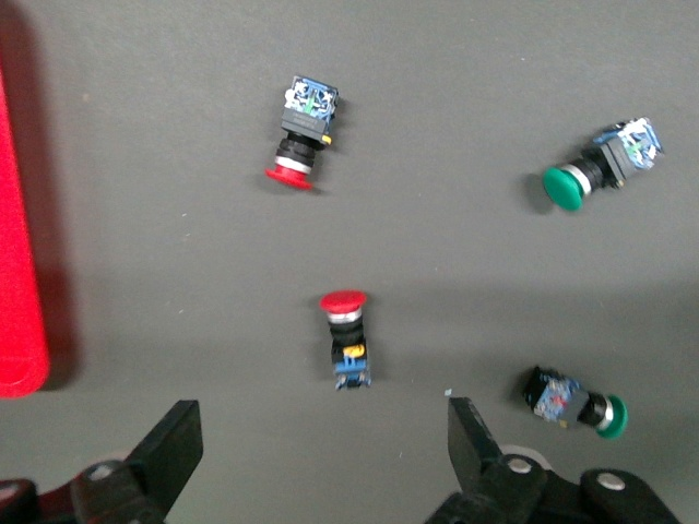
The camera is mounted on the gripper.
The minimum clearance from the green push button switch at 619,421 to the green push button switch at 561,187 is 0.177 metres.
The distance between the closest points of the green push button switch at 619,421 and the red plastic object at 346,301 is 0.238 metres.
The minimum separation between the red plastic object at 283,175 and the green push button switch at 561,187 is 0.183 metres.
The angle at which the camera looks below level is 77°.
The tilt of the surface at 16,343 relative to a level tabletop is 3°.
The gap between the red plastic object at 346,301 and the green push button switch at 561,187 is 0.169 metres.
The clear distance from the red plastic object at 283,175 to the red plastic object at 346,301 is 0.090 metres.
